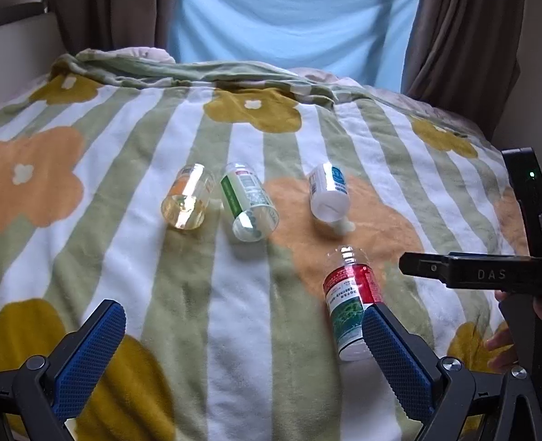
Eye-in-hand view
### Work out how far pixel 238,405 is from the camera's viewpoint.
23.4 centimeters

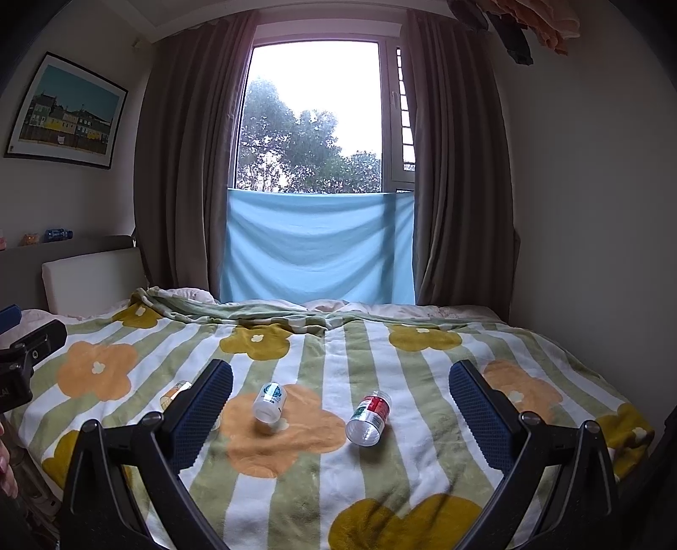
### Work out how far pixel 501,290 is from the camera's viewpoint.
125.5 centimeters

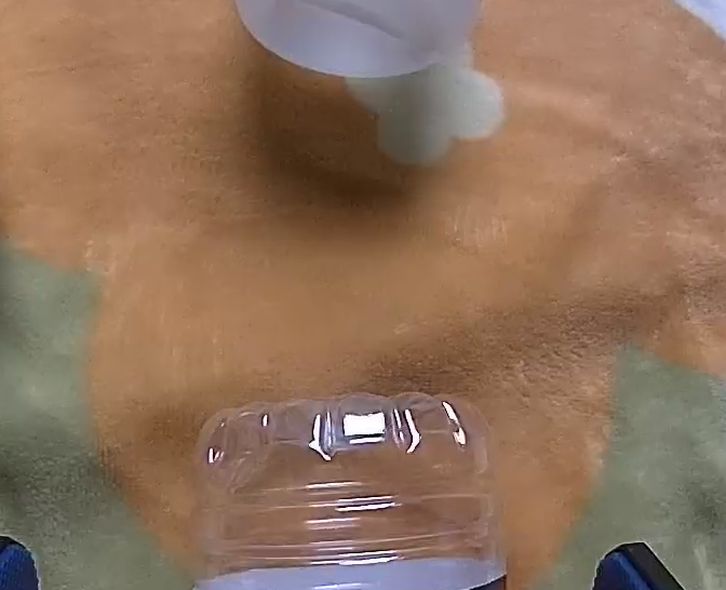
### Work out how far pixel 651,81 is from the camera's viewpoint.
19.6 centimeters

